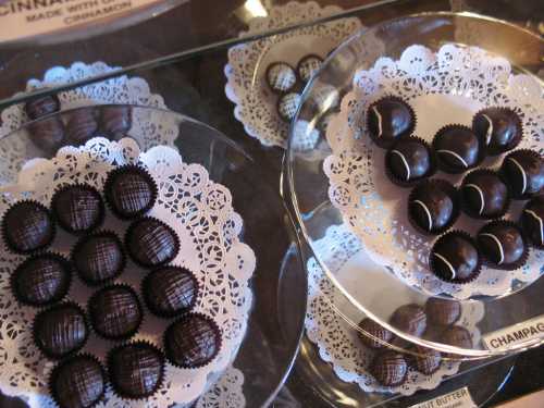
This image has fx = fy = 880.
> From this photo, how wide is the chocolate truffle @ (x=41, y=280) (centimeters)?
3.0
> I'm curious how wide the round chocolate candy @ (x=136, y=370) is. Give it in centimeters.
3.3
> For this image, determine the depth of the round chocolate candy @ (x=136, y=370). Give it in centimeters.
51.6
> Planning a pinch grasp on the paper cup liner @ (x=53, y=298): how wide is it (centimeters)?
3.9
